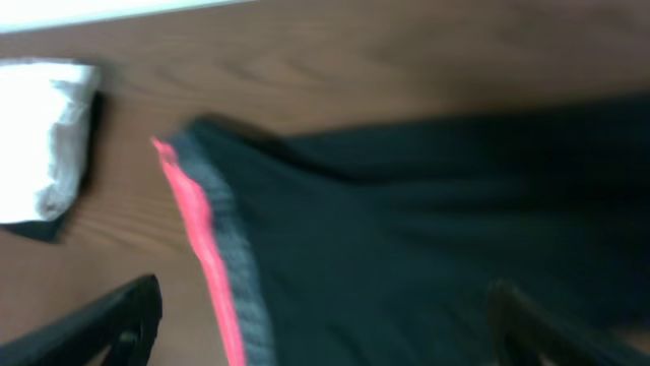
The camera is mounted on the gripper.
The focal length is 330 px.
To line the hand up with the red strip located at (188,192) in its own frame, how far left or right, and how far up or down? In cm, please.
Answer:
In the end effector's frame, pointing the fingers straight at the red strip located at (188,192) calls for a shift of 16.9 cm left and 11.2 cm down.
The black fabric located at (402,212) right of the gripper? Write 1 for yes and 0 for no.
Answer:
1
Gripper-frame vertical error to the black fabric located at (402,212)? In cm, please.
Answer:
The up/down move of the end effector in its own frame that lines it up with the black fabric located at (402,212) is 10.0 cm down.
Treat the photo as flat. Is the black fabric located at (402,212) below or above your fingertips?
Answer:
In the photo, the black fabric located at (402,212) is above the fingertips.
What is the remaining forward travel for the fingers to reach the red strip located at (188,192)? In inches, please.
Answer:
Estimated 11.6 in.
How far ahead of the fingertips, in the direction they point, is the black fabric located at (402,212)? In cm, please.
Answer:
About 22.5 cm.
